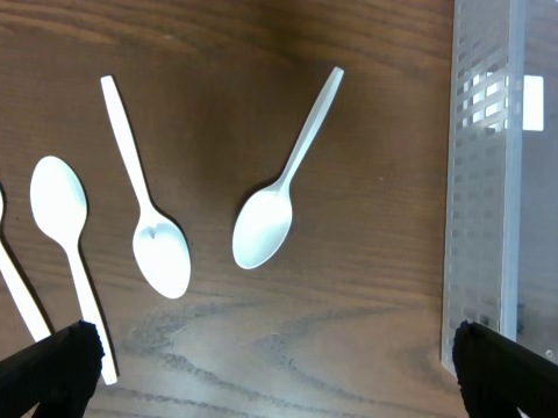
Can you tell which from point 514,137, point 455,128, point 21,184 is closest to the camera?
point 514,137

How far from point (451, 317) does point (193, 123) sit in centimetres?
24.2

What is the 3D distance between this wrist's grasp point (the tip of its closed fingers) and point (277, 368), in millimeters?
206

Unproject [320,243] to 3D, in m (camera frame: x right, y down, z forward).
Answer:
(0.031, 0.026, 0.289)

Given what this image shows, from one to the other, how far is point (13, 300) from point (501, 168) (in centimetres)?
33.6

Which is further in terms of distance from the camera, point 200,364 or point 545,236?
point 545,236

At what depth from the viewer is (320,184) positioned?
29.0 cm

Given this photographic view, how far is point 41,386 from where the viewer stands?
0.072 meters

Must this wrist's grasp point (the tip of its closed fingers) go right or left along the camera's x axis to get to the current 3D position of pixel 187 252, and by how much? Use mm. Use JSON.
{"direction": "left", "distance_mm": 65}

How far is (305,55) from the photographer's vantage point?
0.293 metres

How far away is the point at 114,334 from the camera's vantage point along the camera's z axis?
0.890 feet

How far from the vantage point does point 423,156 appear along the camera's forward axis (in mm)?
300

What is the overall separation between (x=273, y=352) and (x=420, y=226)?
149mm

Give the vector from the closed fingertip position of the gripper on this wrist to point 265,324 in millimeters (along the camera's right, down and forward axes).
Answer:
(-8, 53, 188)

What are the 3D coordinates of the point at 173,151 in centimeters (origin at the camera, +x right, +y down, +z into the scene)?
(-7.8, -4.3, 28.0)

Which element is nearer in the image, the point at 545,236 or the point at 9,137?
the point at 9,137

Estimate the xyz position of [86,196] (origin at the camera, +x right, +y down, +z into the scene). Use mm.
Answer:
(-140, -9, 272)

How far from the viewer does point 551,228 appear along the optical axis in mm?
306

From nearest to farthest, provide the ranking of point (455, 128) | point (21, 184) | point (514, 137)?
point (514, 137) → point (21, 184) → point (455, 128)

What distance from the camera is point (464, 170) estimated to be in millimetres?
278

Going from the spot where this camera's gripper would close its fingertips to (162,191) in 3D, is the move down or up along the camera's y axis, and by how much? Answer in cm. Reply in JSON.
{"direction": "up", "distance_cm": 4.7}

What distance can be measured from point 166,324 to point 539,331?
29.4cm

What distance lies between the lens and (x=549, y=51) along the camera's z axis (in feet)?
1.022

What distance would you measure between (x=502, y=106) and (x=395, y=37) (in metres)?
0.115

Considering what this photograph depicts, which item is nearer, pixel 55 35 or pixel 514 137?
pixel 514 137

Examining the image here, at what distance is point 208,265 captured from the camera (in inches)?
11.01

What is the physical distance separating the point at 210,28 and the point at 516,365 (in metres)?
0.289
